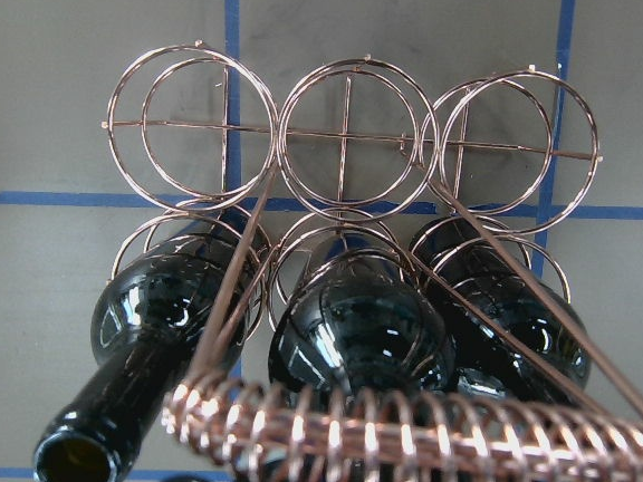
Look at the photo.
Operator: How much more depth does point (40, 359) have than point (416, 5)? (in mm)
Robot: 67 mm.
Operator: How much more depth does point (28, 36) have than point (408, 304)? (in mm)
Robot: 176 mm.
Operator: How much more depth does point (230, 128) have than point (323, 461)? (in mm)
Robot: 292 mm.
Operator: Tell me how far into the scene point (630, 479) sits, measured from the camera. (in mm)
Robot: 91 mm.
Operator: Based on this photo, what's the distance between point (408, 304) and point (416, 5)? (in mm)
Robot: 257 mm.
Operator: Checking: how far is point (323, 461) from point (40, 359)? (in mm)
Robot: 414 mm.
